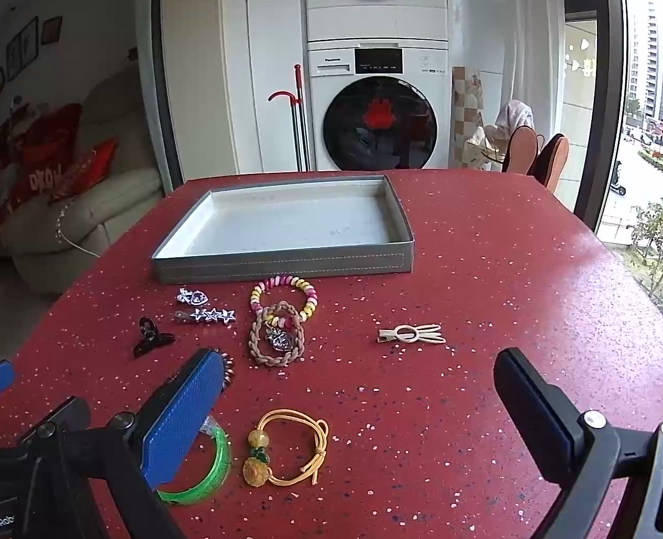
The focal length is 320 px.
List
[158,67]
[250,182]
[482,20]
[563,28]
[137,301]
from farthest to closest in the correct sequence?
[482,20]
[158,67]
[563,28]
[250,182]
[137,301]

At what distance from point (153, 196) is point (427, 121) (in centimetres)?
121.0

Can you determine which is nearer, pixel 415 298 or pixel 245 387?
pixel 245 387

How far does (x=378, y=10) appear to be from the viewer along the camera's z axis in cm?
97.5

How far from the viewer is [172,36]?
0.85m

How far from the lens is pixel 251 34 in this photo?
3.607ft

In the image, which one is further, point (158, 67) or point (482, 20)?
point (482, 20)

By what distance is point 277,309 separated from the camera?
27.7 centimetres

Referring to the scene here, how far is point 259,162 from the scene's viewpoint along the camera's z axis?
1.44 m

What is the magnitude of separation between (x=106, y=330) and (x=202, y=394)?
28.1cm

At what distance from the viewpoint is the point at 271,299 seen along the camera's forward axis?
0.31 metres

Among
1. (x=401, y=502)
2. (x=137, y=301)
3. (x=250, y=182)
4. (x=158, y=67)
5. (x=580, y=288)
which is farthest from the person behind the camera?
(x=158, y=67)

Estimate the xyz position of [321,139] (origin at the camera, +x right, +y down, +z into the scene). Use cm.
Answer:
(-4.9, -56.8, 133.7)

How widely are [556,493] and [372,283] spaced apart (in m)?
0.25

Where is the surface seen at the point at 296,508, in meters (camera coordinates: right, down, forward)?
(-0.023, 0.139, 0.150)

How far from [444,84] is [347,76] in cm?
41.0

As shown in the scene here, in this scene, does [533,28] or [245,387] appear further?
[533,28]

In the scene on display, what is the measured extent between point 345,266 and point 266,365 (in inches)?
5.12

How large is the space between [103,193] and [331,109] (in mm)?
970

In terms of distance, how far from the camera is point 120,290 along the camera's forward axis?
0.34 m

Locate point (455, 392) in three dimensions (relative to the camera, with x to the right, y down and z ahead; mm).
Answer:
(87, 89, 206)

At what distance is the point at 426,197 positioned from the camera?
48.6 cm

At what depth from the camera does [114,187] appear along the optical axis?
96.8 centimetres
